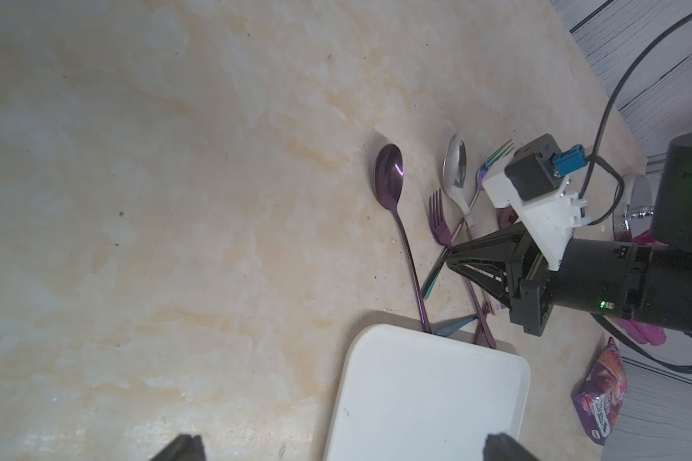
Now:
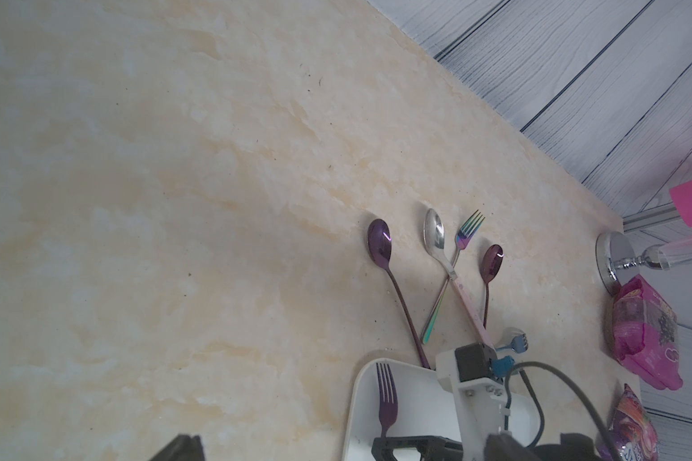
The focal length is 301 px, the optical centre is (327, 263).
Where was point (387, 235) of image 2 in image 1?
[399, 168]
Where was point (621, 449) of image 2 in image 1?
[594, 399]
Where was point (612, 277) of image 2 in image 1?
[625, 226]
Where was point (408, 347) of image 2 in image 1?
[410, 307]
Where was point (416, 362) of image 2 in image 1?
[417, 326]
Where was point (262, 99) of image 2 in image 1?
out of view
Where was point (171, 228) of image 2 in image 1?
[84, 141]
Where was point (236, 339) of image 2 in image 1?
[197, 303]
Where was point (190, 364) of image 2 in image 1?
[132, 338]
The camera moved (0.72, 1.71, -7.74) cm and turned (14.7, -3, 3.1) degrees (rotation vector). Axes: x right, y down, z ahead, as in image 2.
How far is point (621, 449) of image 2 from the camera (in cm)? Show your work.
Match in image 1: (594, 399)
Lens distortion: small, but non-square pixels can throw off triangulation
Estimated depth ≈ 48.2 cm
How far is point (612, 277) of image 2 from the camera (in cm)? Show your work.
Match in image 1: (625, 226)
Lens distortion: small
Corrected for the turn = (625, 226) rotated by (-14.7, 3, -3.1) degrees = (656, 286)
Disparity in x = 656 - 612 = 44 px
Pixels from centre = 656 - 327 = 329 px
Depth = (focal length × move right - pixels from centre × move ahead) / disparity = (301 × 0.72 - 329 × (-7.74)) / 44 = (216.72 - (-2546.46)) / 44 = 2763.18 / 44 = 62.8 cm
